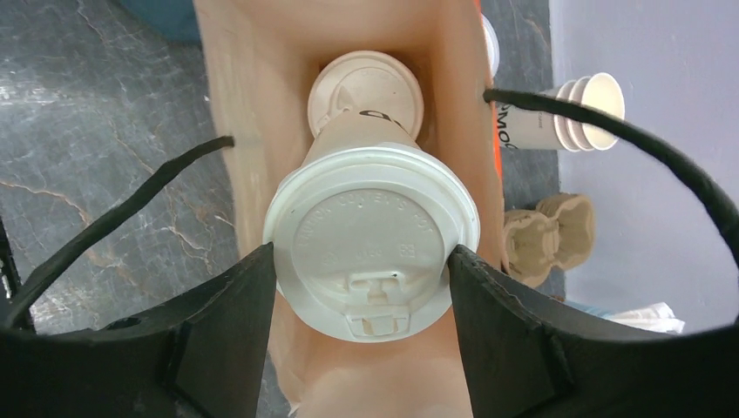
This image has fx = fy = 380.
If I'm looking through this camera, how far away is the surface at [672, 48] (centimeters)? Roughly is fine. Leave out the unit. 50
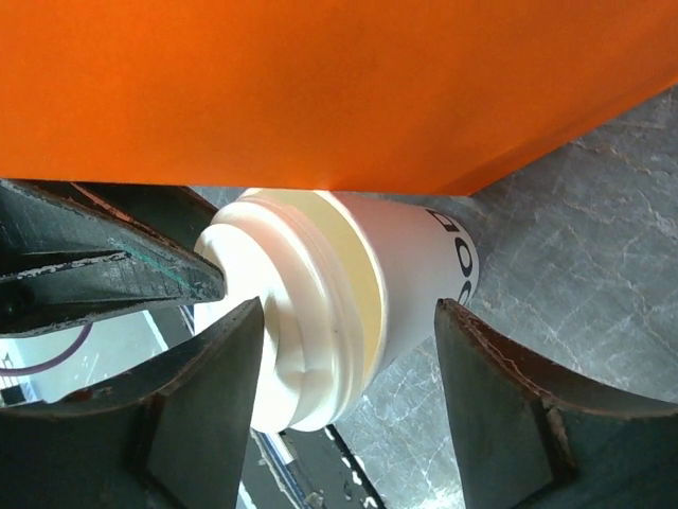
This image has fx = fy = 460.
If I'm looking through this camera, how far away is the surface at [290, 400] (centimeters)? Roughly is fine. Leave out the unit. 14
